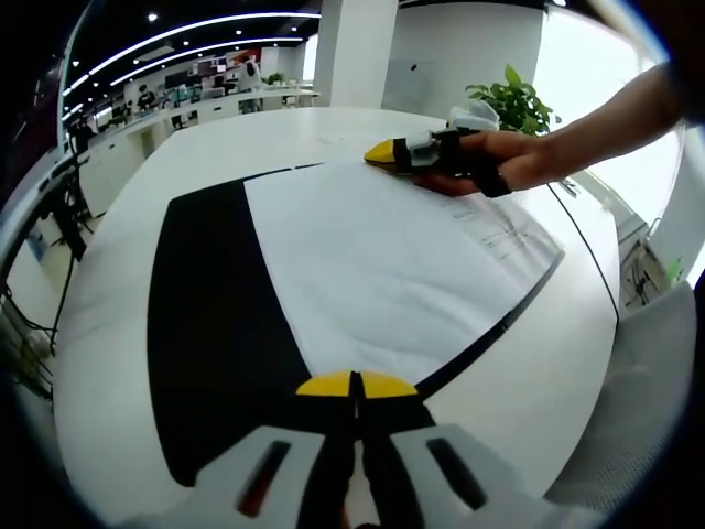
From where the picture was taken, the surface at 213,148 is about 38.9 cm away.
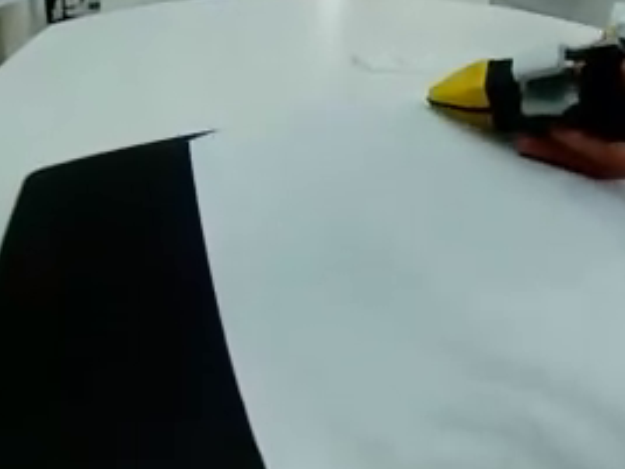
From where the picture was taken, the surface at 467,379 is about 15.3 cm away.
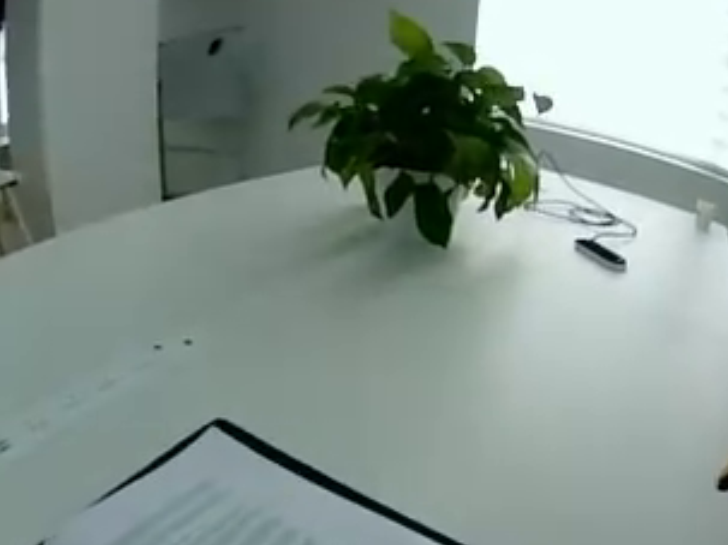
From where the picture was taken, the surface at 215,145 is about 325.5 cm away.
